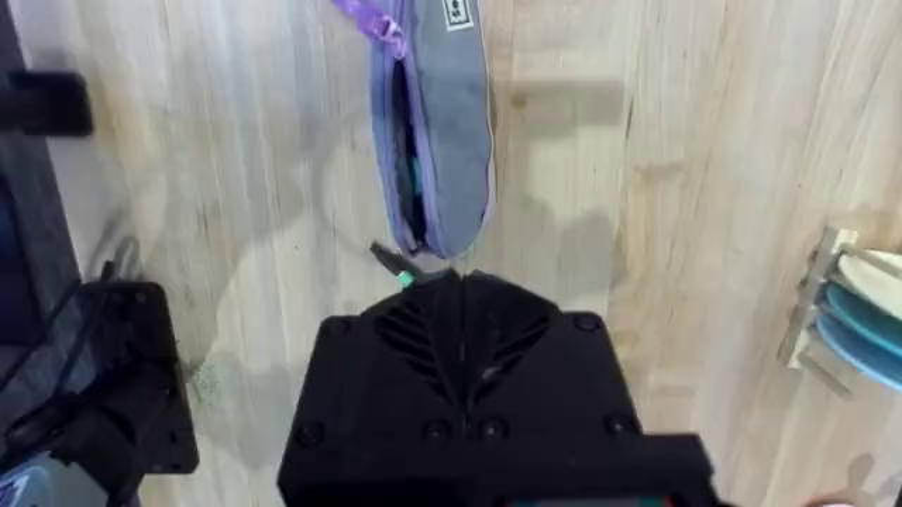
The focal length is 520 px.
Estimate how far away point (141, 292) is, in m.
0.432
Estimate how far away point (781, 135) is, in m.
0.393
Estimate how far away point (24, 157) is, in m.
1.242
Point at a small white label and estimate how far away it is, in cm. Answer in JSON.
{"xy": [458, 23], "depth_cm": 30.3}
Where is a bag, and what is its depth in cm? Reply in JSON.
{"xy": [430, 72], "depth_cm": 29.1}
